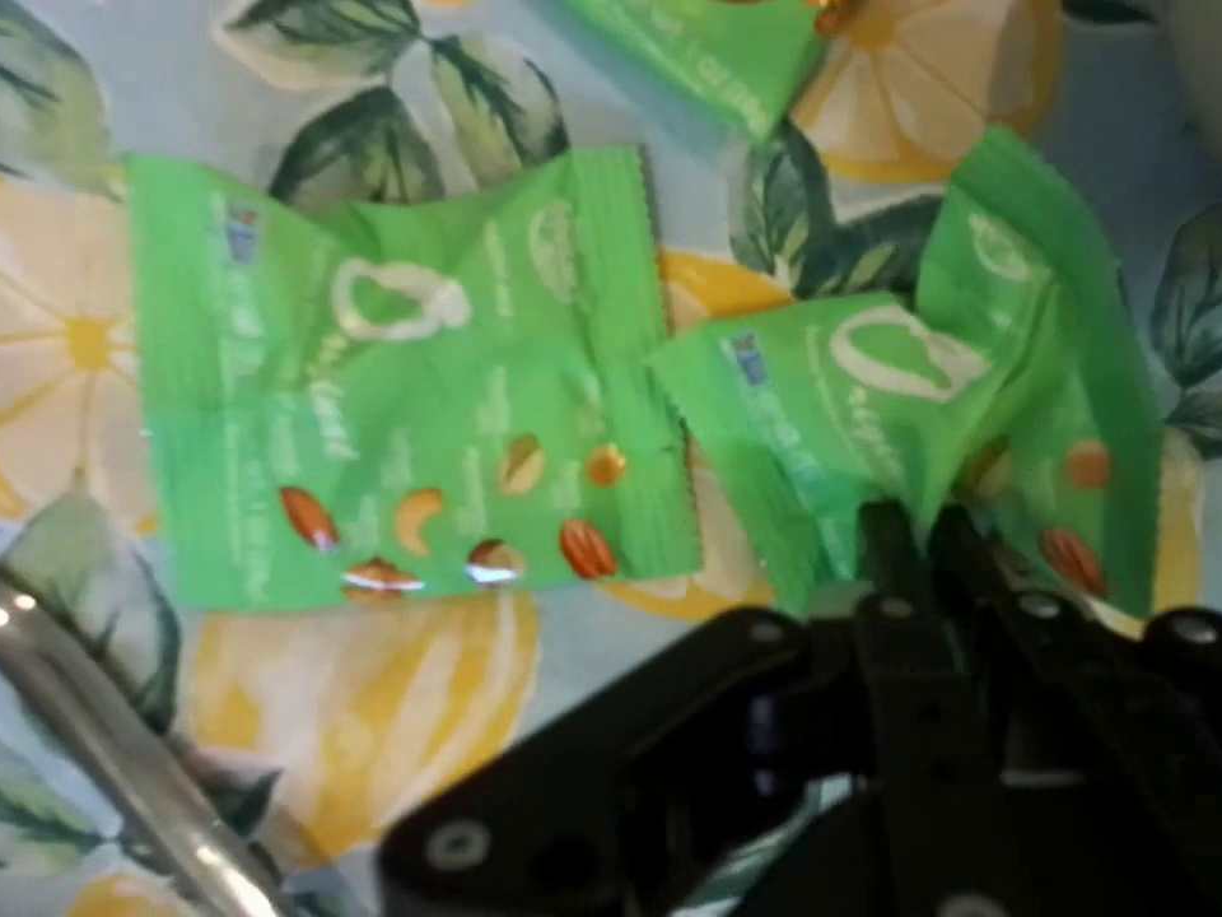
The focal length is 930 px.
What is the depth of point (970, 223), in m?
0.163
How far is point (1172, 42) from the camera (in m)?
0.177
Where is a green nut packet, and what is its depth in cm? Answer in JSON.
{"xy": [876, 364], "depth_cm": 16.4}
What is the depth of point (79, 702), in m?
0.188
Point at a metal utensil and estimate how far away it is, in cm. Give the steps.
Pixel: (111, 740)
Endpoints: (84, 768), (138, 717)
Span in pixels = √((138 - 84)² + (768 - 717)²) = 74 px
Real span ≈ 1.4 cm
Distance from the camera = focal length · real span / span in pixels = 930 · 1.4 / 74 = 17.6 cm
